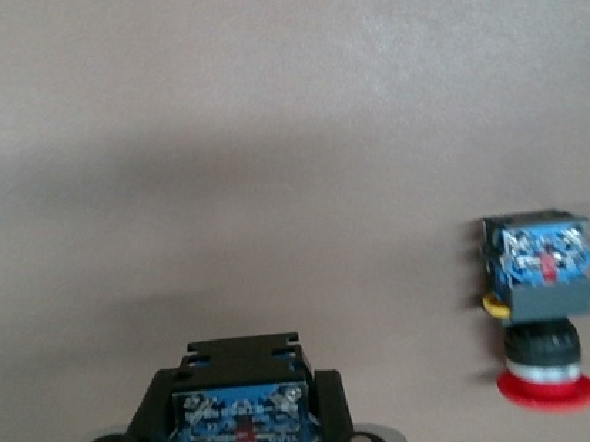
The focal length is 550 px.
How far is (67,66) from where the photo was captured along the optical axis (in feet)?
0.746

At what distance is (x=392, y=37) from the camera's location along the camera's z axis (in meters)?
0.222

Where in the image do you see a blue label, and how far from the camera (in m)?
(242, 427), 0.132 m

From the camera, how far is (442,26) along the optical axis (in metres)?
0.221

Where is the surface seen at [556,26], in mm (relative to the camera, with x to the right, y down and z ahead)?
(106, -79, 220)

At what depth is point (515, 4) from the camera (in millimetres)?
219

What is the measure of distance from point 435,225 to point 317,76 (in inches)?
3.20

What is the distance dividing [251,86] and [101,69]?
0.209 feet

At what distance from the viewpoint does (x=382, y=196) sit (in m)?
0.236

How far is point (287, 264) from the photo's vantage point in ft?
0.799

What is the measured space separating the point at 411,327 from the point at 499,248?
0.055 meters

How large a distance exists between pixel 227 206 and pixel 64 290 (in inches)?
3.33

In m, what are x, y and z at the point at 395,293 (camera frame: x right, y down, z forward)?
(0.044, 0.031, 0.245)

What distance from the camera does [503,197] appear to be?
0.235 metres

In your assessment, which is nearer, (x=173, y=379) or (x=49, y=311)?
(x=173, y=379)

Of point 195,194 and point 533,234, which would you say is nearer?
point 533,234

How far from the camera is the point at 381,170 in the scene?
0.768 ft

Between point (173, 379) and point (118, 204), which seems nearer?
point (173, 379)
